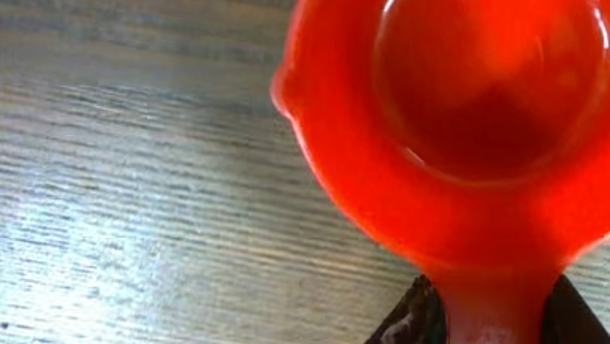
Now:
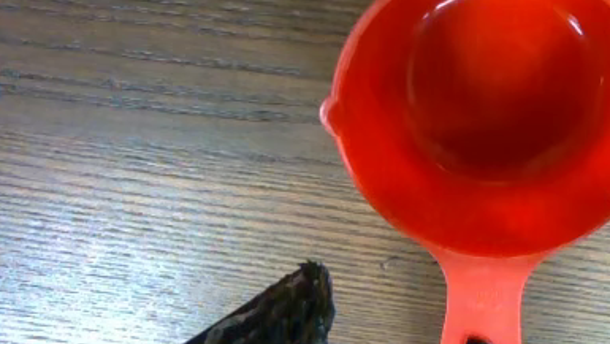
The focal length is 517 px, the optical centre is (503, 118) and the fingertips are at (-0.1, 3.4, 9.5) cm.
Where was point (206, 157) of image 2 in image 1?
[169, 103]
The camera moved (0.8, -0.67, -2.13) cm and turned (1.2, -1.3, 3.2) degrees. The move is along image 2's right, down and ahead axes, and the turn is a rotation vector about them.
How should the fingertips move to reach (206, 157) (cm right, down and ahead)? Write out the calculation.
Same point in image 1: (169, 103)
Lens distortion: small
Without the rotation = (169, 103) rotated by (-1.2, 1.3, -3.2) degrees = (185, 132)
Disparity in y = 132 - 157 = -25 px
Pixels from centre = 132 - 118 = 14 px
Depth = (focal length * move down - pixels from centre * move ahead) / disparity = (517 * (-0.67) - 14 * (-2.13)) / (-25) = (-346.39 - (-29.82)) / (-25) = -316.57 / (-25) = 12.7 cm
Right of the camera = (x - centre x) * depth / focal length = (206 - 503) * 12.7 / 517 = -7.3 cm
Down from the camera = (y - centre y) * depth / focal length = (157 - 118) * 12.7 / 517 = 1.0 cm
From the fingertips = (right, down, depth) - fingertips = (-7.3, 1.0, 12.7) - (-0.1, 3.4, 9.5) = (-7.2, -2.4, 3.2) cm
Between the fingers? no
